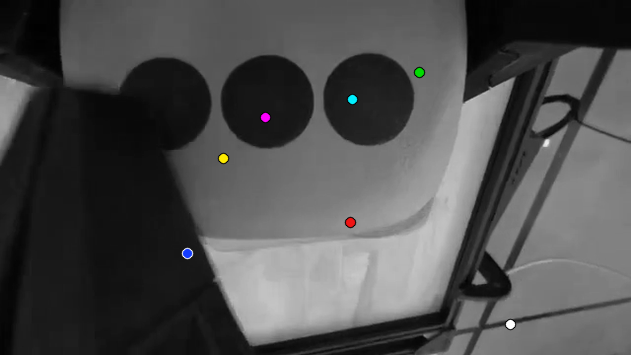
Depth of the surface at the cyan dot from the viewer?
6.1 centimeters
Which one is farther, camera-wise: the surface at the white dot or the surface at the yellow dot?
the surface at the white dot
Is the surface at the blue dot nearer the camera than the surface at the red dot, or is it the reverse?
the surface at the blue dot
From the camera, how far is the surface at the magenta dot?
6.0 centimeters
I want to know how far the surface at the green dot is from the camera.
6.0 centimeters
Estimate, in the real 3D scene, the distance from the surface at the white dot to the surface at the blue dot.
299.1 centimeters
